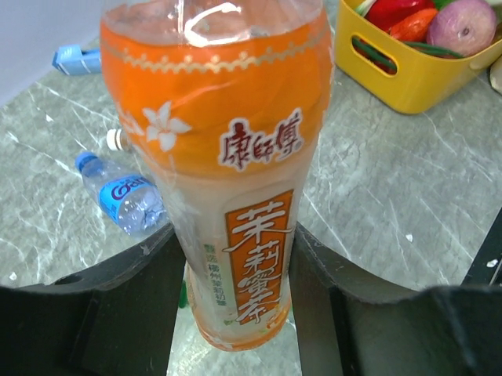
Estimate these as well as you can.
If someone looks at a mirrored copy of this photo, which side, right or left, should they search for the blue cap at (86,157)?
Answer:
Right.
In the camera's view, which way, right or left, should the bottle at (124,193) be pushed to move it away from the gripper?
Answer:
Left.
